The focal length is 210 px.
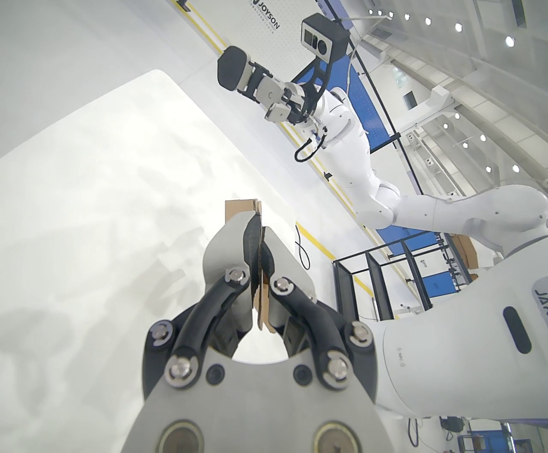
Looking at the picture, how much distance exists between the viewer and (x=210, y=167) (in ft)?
1.639

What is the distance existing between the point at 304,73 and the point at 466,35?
373.2cm

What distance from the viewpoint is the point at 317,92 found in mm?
347

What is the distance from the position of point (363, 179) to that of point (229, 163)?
1.134 feet

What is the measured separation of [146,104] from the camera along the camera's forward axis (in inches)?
16.24

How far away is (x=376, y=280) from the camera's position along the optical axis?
184.6cm

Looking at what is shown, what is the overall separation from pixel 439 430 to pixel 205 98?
5.283 metres

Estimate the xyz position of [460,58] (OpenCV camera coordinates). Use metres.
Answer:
(3.988, -3.452, 3.629)

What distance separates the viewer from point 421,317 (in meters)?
0.452

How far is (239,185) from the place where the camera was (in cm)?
56.5

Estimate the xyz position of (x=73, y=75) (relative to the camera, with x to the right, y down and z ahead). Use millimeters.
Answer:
(-952, -779, 937)

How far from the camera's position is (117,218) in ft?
0.962

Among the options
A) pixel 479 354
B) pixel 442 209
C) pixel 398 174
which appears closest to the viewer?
pixel 479 354

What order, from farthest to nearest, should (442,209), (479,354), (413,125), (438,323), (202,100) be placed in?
(413,125)
(202,100)
(442,209)
(438,323)
(479,354)

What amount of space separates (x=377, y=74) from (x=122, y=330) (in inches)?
249.82

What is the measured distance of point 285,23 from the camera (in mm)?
2069

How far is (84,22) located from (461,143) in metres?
6.053

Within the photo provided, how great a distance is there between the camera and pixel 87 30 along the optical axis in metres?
1.078

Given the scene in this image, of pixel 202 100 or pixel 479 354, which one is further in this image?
pixel 202 100

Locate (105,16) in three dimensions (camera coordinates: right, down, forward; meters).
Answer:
(-1.066, -1.449, 1.216)

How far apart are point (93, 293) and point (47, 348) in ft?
0.226

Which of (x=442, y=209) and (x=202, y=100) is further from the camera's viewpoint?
(x=202, y=100)

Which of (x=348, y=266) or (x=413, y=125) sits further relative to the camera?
(x=413, y=125)
